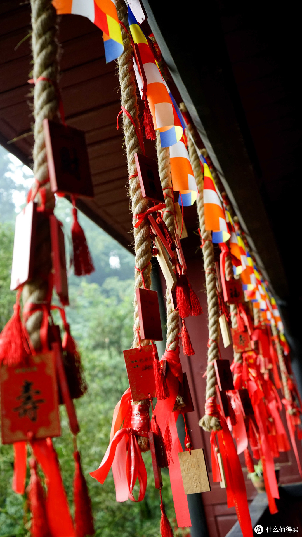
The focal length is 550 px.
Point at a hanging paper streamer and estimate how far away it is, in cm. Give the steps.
Pixel: (156, 91)
Edge pixels: (128, 6), (173, 143)
Span in pixels = √((173 − 128)² + (143 − 6)²) = 144 px
Real span ≈ 28.8 cm
Depth = focal length × real span / span in pixels = 550 × 28.8 / 144 = 110.0 cm
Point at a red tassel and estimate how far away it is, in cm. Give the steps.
Pixel: (73, 365)
Edge pixels: (65, 324), (78, 398)
Span in pixels = √((78 − 65)² + (398 − 324)²) = 75 px
Real span ≈ 9.5 cm
Depth = focal length × real span / span in pixels = 550 × 9.5 / 75 = 69.7 cm
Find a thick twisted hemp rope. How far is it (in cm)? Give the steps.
Pixel: (211, 290)
Edge pixels: (190, 125), (216, 430)
Span in pixels = √((216 − 190)² + (430 − 125)²) = 306 px
Real span ≈ 79.6 cm
Depth = focal length × real span / span in pixels = 550 × 79.6 / 306 = 143.1 cm
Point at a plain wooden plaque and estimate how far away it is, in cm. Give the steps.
Pixel: (194, 471)
Edge pixels: (191, 449), (198, 492)
Span in pixels = √((198 − 191)² + (492 − 449)²) = 44 px
Real span ≈ 8.0 cm
Depth = focal length × real span / span in pixels = 550 × 8.0 / 44 = 100.0 cm
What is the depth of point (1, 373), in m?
0.665
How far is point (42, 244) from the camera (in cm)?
70.4
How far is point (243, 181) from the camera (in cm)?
165.4
